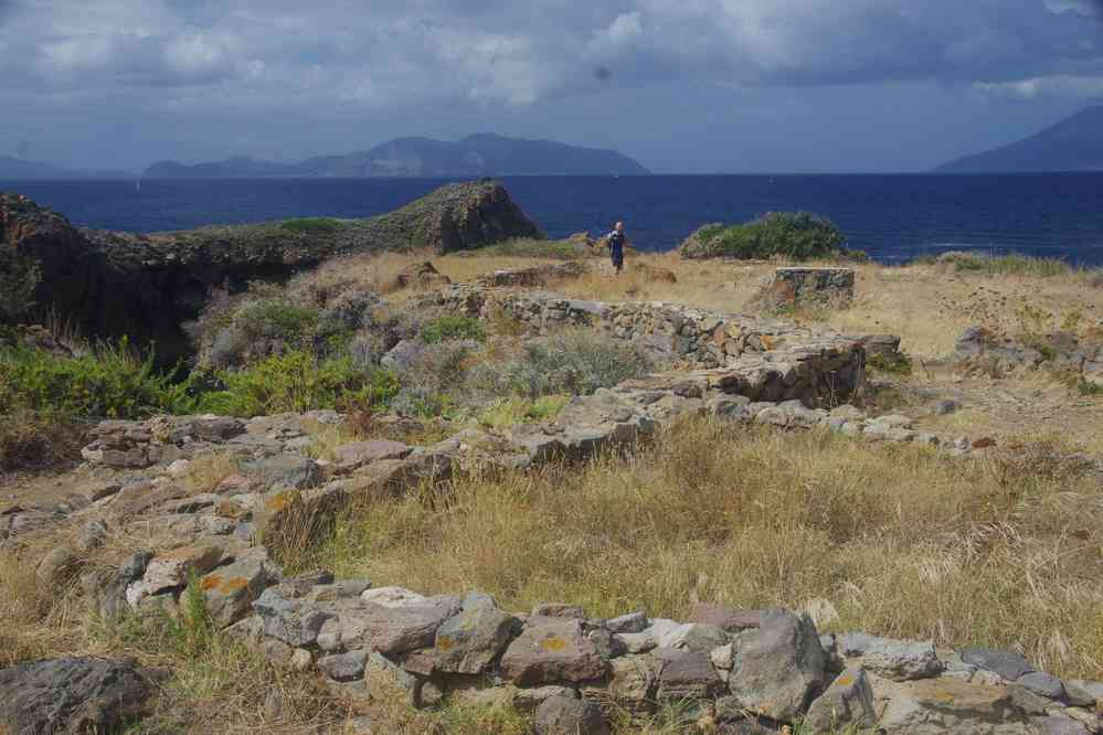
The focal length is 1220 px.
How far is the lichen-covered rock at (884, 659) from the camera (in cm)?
432.0
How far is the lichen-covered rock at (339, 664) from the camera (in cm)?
450.0
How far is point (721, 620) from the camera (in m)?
4.67
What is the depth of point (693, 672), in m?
4.28
